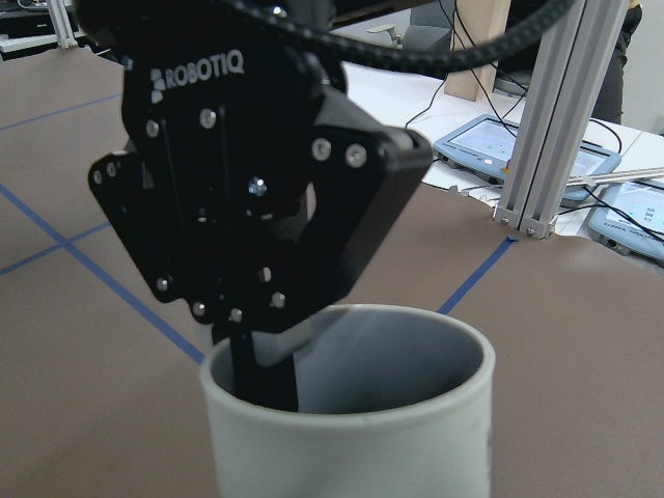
- Check whether the distance from the camera to the cup at (342, 446) exceeds 5 cm.
= Yep.
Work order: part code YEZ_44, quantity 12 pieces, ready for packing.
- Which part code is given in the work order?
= YEZ_44
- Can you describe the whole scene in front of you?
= A black Robotiq gripper is reaching into the open top of a pale container on a brown surface marked with blue lines. Behind it are a silver metal post, some cables and light blue devices with screens on a white table. Part of a person in dark clothing is visible in the upper right corner.
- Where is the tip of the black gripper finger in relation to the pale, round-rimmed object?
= The fingertip is inside the open top of the pale object.
- Tell me the distance from the viewpoint to pixel (499, 162). (in cm) Number only.
= 88.5
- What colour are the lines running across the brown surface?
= Dark blue.
- Looking at this photo, what's the depth of pixel (139, 392) in cm? Number only.
= 40.4
